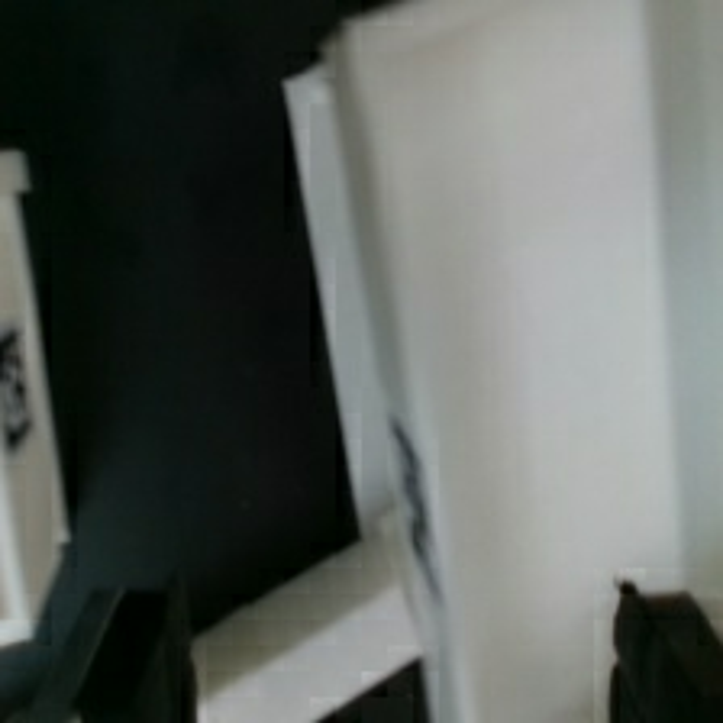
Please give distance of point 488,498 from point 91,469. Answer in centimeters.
about 15 centimeters
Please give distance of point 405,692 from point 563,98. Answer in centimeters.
about 18 centimeters
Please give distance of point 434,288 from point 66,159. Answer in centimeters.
about 14 centimeters
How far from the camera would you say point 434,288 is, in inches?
about 5 inches
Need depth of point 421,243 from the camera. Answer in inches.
about 5 inches
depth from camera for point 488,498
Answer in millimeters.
about 133 millimeters
